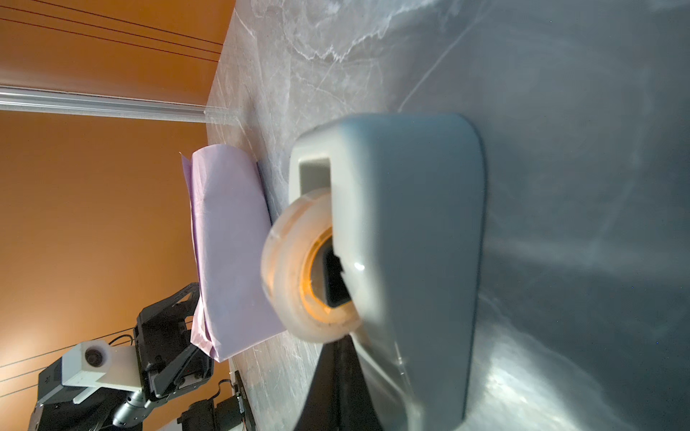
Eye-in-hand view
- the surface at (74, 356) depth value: 9.5 inches.
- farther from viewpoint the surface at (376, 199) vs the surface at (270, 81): The surface at (270, 81).
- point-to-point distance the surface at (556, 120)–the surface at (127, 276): 39.0 inches.
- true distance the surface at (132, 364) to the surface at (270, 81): 14.0 inches.
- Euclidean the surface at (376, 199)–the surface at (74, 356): 13.9 inches.
